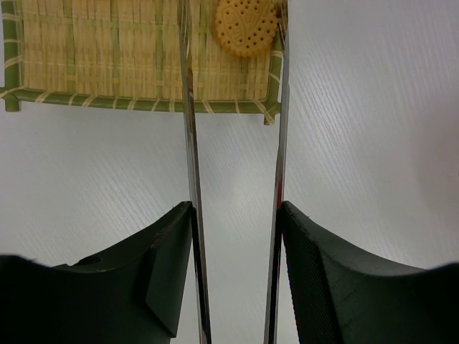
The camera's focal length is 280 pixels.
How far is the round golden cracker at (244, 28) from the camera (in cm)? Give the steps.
Real size ≈ 4.5 cm
Edge pixels: (215, 28), (275, 28)
Size in the image = 275 − 215 = 60 px
Depth = focal length × real size / size in the image = 280 × 4.5 / 60 = 21.0 cm
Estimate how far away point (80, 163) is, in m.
0.248
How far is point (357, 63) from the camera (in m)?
0.233
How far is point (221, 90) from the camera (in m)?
0.225
